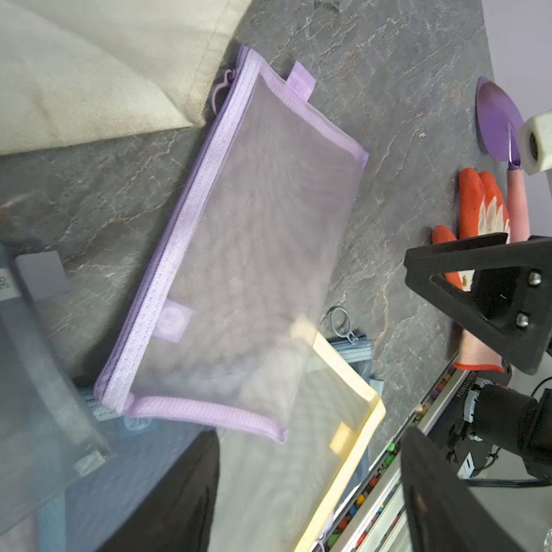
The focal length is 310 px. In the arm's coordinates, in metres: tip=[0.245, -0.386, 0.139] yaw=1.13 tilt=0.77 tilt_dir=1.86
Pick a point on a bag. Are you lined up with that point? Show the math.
Bag: at (209, 359)
Where the gripper would land if lowered straight down: (189, 362)
Error right in the image ≈ 0.012 m
Error up in the image ≈ 0.000 m
Image right, in the arm's axes = (cos(yaw), sin(yaw)) = (cos(1.13), sin(1.13)) = (0.427, 0.904)
Image up, in the arm's axes = (-sin(yaw), cos(yaw)) = (-0.904, 0.427)
Move = error right · image right + error up · image up = 0.012 · (0.427, 0.904) + 0.000 · (-0.904, 0.427) = (0.005, 0.011) m
Goal = tip + move = (0.245, -0.386) + (0.005, 0.011) = (0.250, -0.375) m
Length of the move = √(0.005² + 0.011²) = 0.012 m
Lined up (within 0.02 m)? 0.012 < 0.02, so yes
